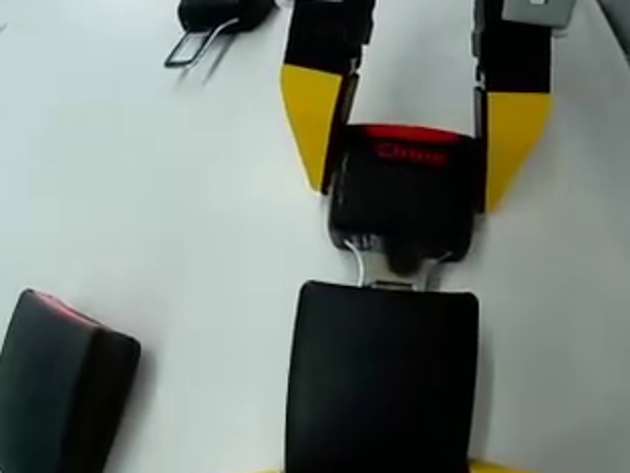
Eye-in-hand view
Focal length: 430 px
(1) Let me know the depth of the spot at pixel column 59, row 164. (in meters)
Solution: 0.195 meters.
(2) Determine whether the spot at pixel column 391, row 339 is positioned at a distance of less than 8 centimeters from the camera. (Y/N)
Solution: N.
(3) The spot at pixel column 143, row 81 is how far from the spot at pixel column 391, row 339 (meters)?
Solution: 0.193 meters.
